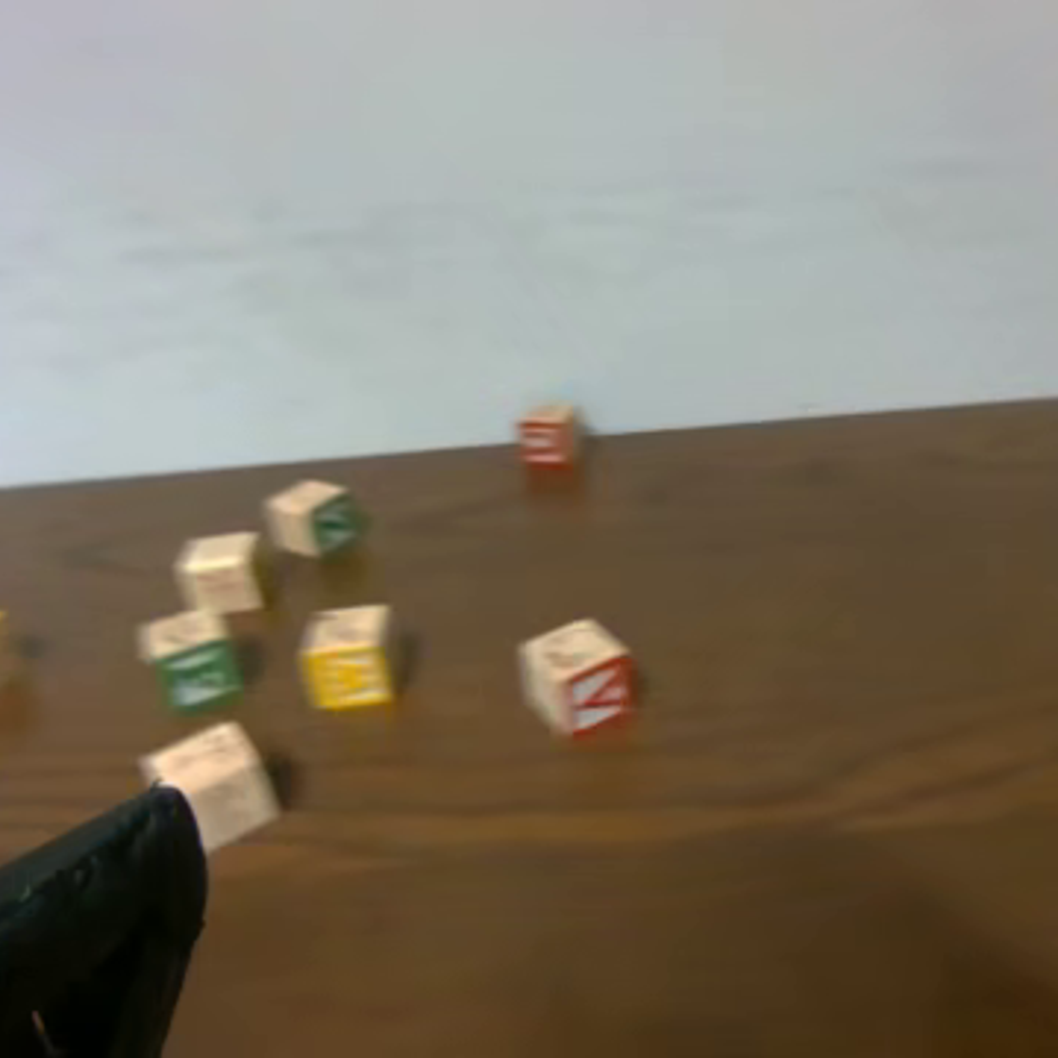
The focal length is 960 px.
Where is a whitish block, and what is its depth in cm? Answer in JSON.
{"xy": [207, 765], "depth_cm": 33.0}
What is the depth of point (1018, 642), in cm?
40.0
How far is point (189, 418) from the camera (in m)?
0.609
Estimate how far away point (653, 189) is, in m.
0.554
